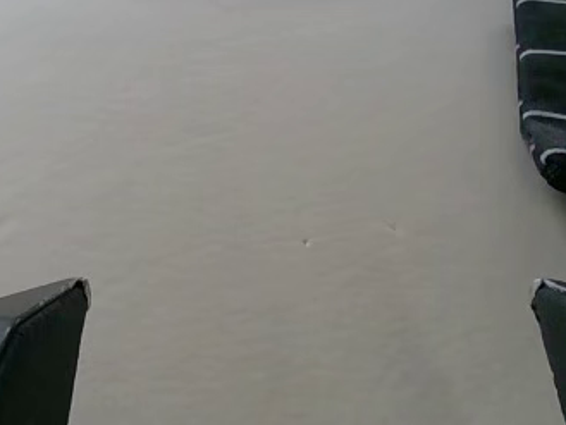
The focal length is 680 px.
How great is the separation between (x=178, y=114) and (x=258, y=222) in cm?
4.9

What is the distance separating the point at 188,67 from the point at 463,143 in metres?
0.093

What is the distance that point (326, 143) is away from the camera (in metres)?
0.213

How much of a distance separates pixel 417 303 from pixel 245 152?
6.9 centimetres

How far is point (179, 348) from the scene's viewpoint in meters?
0.153

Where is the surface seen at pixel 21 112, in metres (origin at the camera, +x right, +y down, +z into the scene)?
(-0.078, -0.030, 0.201)

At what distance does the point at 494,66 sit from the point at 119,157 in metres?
0.143

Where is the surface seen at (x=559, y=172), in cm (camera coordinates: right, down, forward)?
(8.5, -1.2, 21.2)

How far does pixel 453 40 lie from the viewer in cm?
26.2

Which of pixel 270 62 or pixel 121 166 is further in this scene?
pixel 270 62

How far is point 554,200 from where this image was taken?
0.211 metres

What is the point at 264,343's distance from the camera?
0.159m

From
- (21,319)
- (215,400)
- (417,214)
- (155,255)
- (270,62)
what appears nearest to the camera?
(21,319)

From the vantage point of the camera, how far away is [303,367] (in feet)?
0.511

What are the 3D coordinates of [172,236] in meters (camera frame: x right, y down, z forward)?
(-0.029, 0.007, 0.176)

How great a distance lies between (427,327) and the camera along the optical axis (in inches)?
6.68

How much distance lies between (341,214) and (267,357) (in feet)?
0.175

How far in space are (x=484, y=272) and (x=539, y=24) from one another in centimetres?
12.3

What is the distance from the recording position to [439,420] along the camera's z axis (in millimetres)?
151

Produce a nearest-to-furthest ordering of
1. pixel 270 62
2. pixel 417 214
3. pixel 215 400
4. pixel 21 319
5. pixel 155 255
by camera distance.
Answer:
pixel 21 319 < pixel 215 400 < pixel 155 255 < pixel 417 214 < pixel 270 62

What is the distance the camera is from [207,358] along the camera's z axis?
6.01 inches

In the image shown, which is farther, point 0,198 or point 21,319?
point 0,198

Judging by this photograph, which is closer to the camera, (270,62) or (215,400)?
(215,400)
